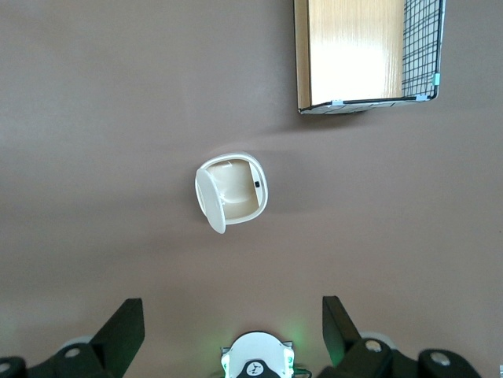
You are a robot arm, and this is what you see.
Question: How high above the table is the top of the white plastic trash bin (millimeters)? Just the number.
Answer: 165

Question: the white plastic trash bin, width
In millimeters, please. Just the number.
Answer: 138

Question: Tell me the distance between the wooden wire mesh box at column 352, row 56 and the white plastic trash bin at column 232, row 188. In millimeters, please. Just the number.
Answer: 319

